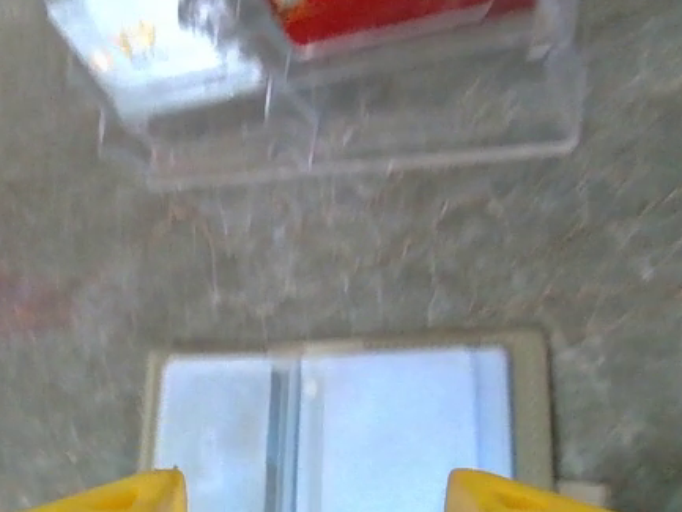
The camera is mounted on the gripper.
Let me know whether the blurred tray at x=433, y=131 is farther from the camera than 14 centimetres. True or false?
True.

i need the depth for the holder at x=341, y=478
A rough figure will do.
19 centimetres.

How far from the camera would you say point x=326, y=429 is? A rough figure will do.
20 centimetres.

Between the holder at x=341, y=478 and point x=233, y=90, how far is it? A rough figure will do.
14 centimetres.

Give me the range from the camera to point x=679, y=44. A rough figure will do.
18 centimetres.

